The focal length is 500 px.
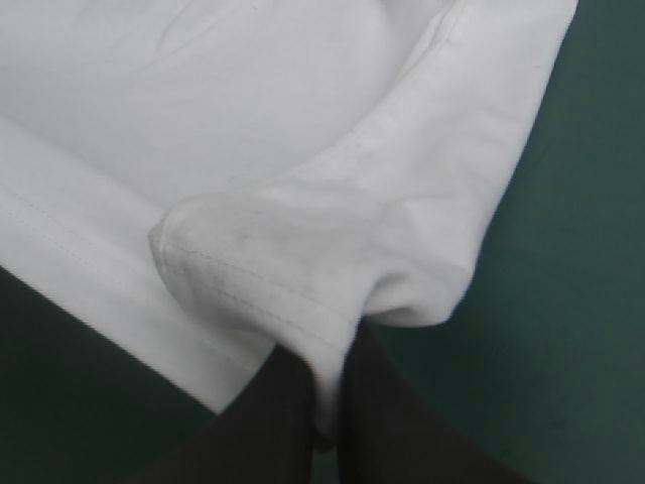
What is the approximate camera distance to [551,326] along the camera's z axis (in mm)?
266

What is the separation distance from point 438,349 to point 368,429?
0.22 metres

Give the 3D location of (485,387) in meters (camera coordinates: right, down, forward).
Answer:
(0.088, 0.091, 0.269)

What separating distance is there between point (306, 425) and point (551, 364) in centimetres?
23.0

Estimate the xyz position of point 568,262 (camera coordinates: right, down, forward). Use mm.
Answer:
(133, 24, 270)

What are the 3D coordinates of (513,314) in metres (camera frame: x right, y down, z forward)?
(0.104, 0.052, 0.273)

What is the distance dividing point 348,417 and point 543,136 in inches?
9.81

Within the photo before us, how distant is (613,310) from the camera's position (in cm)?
26.0

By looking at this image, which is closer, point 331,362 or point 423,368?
point 331,362

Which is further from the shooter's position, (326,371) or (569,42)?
(569,42)

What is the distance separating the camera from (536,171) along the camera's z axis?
0.28 m

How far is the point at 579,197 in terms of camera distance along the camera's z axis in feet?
0.90

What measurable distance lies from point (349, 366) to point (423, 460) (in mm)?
30

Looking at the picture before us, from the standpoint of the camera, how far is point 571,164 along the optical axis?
280 mm

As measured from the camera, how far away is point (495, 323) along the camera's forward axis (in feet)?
0.90

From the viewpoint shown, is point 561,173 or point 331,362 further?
point 561,173

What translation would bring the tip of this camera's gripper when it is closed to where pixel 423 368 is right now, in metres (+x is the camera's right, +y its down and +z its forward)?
(0.056, 0.052, 0.157)

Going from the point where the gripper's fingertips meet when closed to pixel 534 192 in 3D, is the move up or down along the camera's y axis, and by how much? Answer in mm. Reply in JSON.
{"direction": "up", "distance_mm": 47}

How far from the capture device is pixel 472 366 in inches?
10.73

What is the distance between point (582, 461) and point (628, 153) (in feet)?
0.53

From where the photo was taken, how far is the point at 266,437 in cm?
7.0

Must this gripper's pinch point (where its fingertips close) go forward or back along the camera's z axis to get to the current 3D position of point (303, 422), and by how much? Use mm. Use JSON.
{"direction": "back", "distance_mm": 48}

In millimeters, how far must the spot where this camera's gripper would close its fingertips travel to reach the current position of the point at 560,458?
198

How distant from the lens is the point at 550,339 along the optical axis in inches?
10.45

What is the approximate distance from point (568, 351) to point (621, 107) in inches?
5.42
